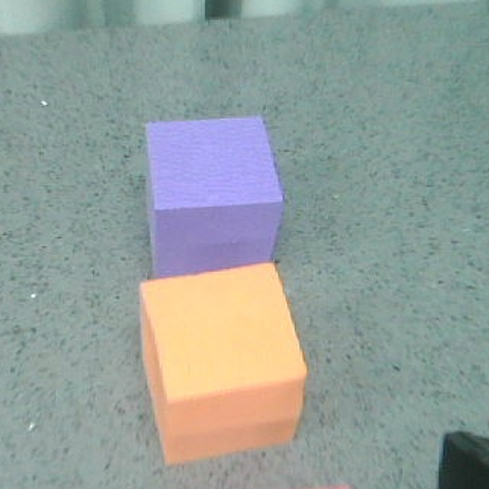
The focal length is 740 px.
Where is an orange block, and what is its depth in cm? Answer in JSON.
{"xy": [222, 348], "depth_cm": 30.0}
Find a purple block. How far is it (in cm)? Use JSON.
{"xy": [211, 184], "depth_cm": 35.6}
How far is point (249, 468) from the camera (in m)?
0.336
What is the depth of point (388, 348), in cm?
37.4
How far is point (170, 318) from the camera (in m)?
0.309
